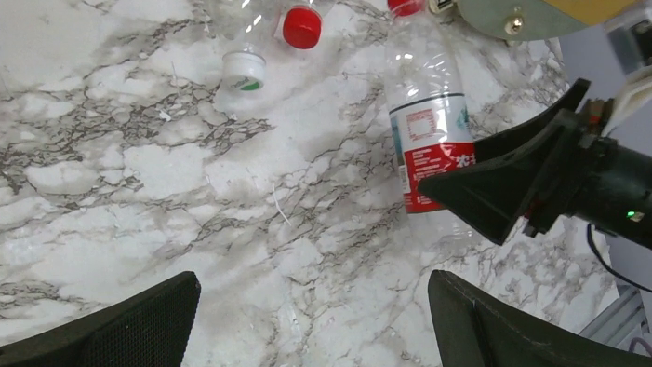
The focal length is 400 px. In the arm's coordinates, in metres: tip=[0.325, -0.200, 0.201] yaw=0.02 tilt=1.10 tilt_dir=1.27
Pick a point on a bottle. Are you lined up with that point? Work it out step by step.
Bottle: at (425, 98)
Going straight down, the gripper lands at: (187, 280)
Offset right in the image: about 0.155 m
Offset up in the image: about 0.146 m
Image right, in the arm's axes = (cos(yaw), sin(yaw)) = (cos(0.02), sin(0.02)) = (1.000, 0.020)
Image up, in the arm's axes = (-sin(yaw), cos(yaw)) = (-0.020, 1.000)
Move = offset right * image right + offset up * image up = 0.155 * (1.000, 0.020) + 0.146 * (-0.020, 1.000) = (0.152, 0.149) m
New position = tip + move = (0.325, -0.200) + (0.152, 0.149) = (0.477, -0.051) m
Length of the move = sqrt(0.152^2 + 0.149^2) = 0.213 m
Lined up (within 0.02 m)? 0.213 >= 0.02, so no
